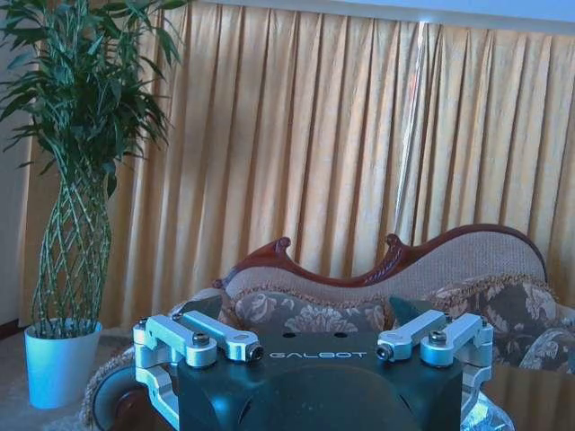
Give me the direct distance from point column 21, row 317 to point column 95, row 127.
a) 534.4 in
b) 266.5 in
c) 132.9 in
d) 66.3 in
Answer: d
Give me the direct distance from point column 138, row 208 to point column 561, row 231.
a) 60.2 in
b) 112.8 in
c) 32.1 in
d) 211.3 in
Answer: b
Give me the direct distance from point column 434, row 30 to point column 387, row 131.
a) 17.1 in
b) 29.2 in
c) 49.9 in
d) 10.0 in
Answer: b
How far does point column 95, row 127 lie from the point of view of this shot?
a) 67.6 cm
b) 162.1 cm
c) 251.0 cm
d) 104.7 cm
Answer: b
